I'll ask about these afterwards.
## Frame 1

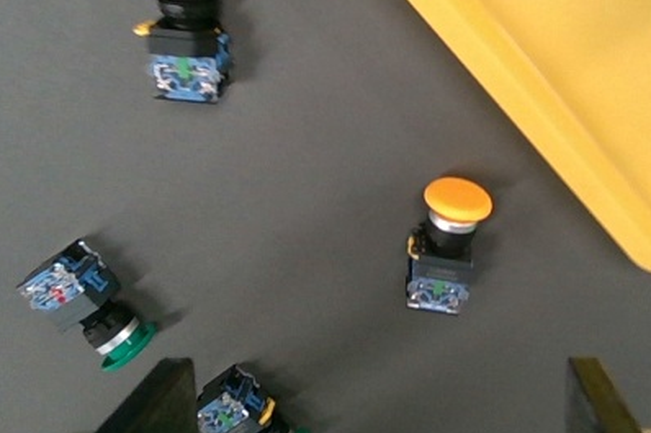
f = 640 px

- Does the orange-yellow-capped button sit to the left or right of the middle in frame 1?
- right
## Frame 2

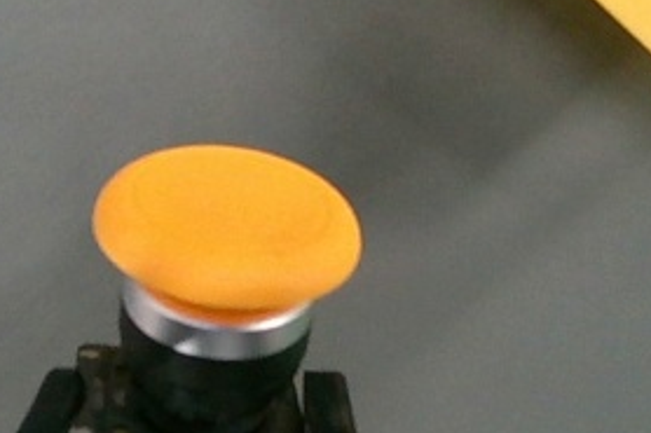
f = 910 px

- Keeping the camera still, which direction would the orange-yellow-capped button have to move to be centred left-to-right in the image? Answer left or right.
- right
